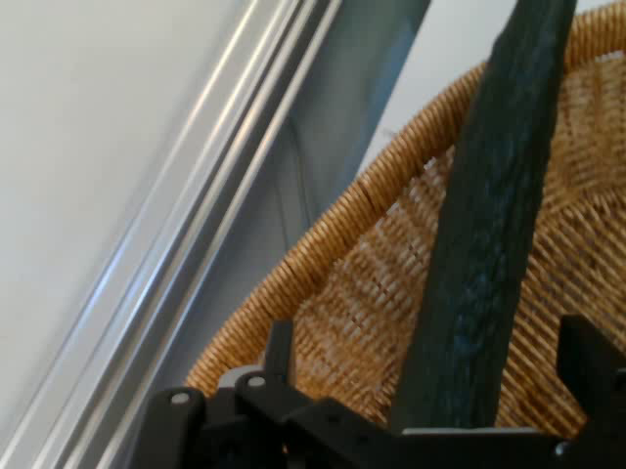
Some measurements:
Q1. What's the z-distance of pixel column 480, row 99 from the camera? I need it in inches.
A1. 9.4

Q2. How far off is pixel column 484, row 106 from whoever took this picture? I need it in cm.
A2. 23.5

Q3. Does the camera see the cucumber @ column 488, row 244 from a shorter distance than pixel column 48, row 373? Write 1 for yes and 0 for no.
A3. 1

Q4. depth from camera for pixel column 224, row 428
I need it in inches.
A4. 4.8

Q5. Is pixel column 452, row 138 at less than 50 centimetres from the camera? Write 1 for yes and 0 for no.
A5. 1

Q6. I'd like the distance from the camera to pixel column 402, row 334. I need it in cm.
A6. 27.5

